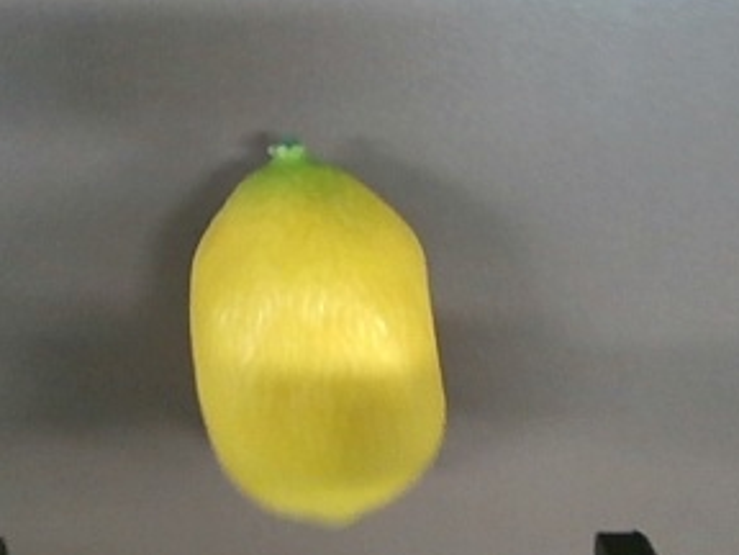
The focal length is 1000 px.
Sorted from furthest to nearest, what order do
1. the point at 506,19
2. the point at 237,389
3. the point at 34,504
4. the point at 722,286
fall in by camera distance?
the point at 34,504 > the point at 722,286 > the point at 506,19 > the point at 237,389

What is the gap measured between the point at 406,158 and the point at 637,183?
60mm

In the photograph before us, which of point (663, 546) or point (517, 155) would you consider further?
point (663, 546)

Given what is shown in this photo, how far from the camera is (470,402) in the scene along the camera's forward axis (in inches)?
10.87

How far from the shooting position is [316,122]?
0.253 m

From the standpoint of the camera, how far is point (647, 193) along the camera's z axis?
25.8 cm

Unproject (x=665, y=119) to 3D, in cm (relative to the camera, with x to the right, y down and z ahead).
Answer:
(7.6, -4.1, 25.2)

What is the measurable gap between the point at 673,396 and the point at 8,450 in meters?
0.185

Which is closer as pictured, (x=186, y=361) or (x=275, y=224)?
(x=275, y=224)

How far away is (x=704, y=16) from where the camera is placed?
0.799 feet

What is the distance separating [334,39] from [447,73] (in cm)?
3.0

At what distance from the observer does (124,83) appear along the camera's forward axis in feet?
0.825

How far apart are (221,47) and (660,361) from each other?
0.143 meters

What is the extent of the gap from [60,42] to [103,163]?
0.107 feet

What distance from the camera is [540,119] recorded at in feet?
0.827

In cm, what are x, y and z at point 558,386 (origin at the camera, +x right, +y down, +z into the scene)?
(5.1, 2.9, 27.4)

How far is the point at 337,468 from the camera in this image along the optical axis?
219 millimetres

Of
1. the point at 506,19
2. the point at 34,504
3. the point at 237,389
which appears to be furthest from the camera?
the point at 34,504

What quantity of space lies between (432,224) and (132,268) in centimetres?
8.1

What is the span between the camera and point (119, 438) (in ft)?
0.923

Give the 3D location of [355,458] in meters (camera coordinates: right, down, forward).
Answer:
(-0.003, 0.039, 0.219)

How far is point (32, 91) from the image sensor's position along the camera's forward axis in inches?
9.94

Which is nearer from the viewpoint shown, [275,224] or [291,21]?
[275,224]
